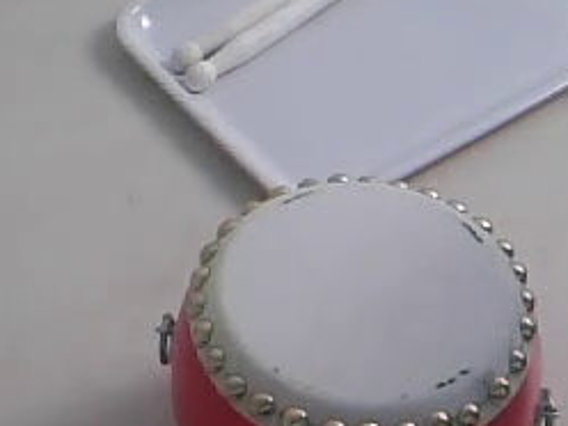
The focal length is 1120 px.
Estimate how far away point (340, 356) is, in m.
0.372
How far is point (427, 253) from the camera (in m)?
0.398
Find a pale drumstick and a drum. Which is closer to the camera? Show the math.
Pale drumstick: at (287, 19), depth ≈ 62.2 cm
Drum: at (349, 349), depth ≈ 37.3 cm
Comparison: 37.3 < 62.2
Closer: drum
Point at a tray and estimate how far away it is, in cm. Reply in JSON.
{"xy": [491, 19], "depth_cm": 63.3}
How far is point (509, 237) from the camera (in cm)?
54.5
